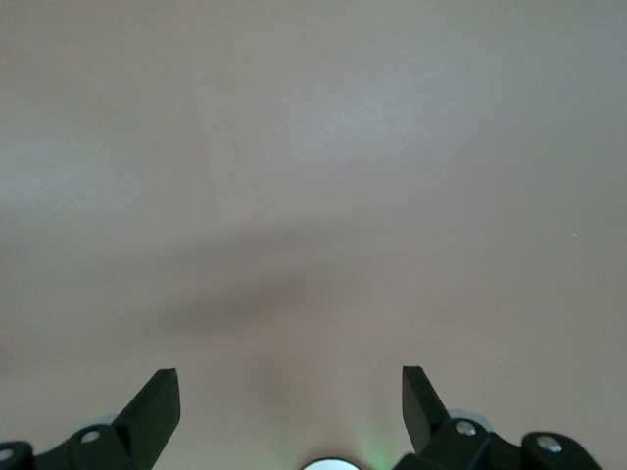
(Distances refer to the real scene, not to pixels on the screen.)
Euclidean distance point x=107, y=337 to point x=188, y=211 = 10.9 in
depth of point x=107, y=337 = 26.3 in
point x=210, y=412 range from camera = 27.3 in
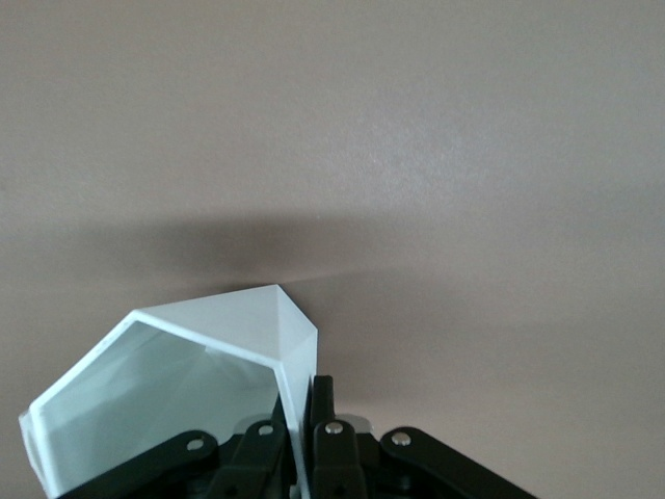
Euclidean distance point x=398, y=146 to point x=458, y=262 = 2.6 in
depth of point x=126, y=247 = 8.0 in
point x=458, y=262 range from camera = 8.0 in
